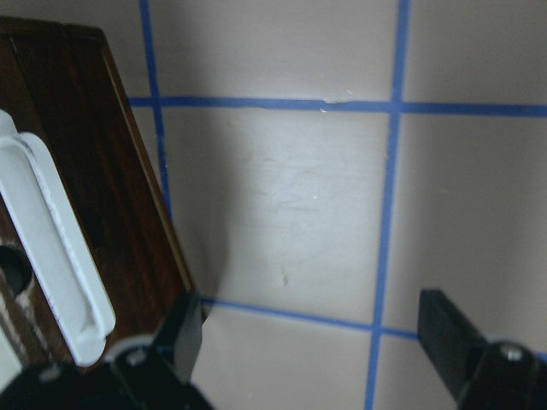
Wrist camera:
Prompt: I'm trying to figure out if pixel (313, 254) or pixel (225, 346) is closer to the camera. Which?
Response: pixel (313, 254)

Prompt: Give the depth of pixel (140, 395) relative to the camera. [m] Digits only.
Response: 0.086

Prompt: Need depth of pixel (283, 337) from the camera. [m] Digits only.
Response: 0.472

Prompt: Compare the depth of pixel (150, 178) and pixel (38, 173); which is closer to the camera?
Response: pixel (38, 173)

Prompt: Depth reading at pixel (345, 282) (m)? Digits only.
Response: 0.424

